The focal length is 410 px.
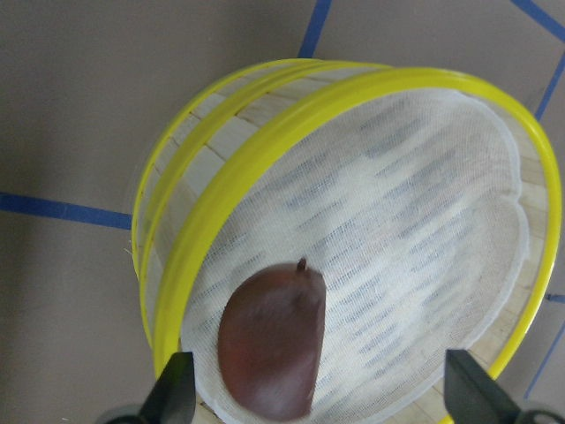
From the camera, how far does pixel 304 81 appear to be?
0.175m

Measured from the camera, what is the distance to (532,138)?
19.6 cm

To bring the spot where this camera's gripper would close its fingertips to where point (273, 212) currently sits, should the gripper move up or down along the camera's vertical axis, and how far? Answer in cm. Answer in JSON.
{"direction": "up", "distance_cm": 5.8}

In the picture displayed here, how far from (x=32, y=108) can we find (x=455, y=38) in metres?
0.288

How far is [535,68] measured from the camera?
354 mm

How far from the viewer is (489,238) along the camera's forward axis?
0.254 meters

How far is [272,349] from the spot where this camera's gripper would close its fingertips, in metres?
0.024

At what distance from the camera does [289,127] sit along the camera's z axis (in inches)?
5.72

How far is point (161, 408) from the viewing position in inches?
4.37

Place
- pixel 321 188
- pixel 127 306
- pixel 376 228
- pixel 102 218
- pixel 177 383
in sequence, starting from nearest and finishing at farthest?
pixel 177 383 → pixel 321 188 → pixel 376 228 → pixel 102 218 → pixel 127 306

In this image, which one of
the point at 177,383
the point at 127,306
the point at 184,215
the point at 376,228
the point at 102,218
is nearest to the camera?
the point at 177,383

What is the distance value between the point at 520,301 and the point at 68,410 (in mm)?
305

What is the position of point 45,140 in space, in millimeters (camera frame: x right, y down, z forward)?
(-129, -38, 219)

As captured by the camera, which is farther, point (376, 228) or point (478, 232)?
point (478, 232)

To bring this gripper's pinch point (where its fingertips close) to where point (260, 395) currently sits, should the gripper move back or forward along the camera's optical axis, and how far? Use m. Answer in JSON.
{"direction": "forward", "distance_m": 0.020}

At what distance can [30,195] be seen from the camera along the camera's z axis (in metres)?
0.224

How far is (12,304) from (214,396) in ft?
0.448

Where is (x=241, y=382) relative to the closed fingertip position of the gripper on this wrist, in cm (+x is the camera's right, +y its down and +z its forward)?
(-3.2, 1.7, 2.0)

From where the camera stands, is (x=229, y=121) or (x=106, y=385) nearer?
(x=229, y=121)

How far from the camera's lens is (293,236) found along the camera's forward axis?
19.9 cm

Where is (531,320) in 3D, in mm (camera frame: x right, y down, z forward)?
(148, 66, 247)

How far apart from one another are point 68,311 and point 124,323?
3.6cm

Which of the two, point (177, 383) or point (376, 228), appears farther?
point (376, 228)

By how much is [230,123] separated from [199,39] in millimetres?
89

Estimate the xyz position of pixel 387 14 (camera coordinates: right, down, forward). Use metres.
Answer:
(0.069, -0.134, 0.278)

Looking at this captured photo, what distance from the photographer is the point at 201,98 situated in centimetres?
23.4

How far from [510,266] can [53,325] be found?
287mm
